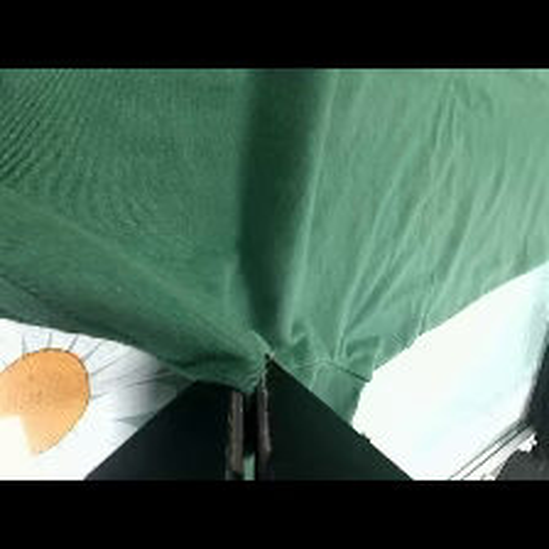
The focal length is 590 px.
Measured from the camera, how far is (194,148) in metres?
0.209

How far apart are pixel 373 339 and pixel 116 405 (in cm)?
16.9

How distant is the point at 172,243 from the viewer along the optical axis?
8.34 inches

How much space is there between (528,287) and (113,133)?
483 millimetres

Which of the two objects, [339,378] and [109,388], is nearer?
[109,388]

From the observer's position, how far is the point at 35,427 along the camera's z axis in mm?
197

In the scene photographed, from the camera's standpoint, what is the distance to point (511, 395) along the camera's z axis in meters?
0.612

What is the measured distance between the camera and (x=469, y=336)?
1.565 ft

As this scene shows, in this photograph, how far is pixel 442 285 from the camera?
0.383 meters

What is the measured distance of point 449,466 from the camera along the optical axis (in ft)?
1.718

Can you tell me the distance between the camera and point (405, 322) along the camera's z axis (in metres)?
0.358

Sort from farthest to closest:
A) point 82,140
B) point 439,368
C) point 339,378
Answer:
point 439,368, point 339,378, point 82,140

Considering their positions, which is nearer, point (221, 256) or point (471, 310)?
point (221, 256)

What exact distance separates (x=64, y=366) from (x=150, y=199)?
0.064m

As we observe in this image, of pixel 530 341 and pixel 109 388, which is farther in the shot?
pixel 530 341

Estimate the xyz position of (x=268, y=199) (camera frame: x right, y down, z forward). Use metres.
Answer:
(0.005, -0.034, 0.235)

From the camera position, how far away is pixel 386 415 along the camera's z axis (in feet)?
1.308

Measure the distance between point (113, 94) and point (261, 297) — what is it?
0.103 meters

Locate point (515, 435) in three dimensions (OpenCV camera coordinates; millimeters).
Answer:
(294, 171, 667)

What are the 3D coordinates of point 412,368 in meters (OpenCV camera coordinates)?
(0.110, 0.059, 0.412)

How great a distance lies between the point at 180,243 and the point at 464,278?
0.843 ft

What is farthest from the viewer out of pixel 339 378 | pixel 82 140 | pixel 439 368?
pixel 439 368

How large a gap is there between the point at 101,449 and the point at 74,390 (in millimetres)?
30
